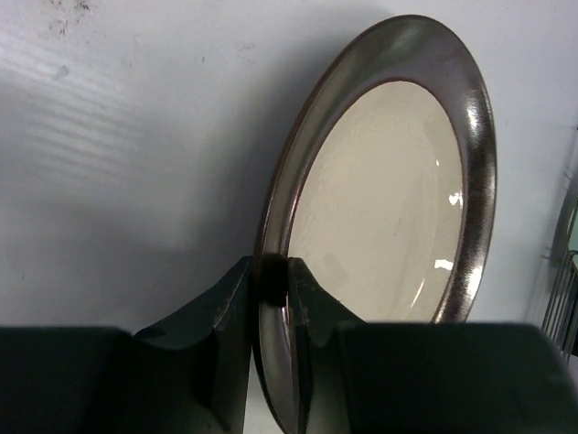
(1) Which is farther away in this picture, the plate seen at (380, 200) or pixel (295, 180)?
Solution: the plate seen at (380, 200)
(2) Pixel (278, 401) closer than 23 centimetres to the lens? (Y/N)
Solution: Y
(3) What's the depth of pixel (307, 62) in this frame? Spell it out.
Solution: seventeen centimetres
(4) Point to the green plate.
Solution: can't see any green plate
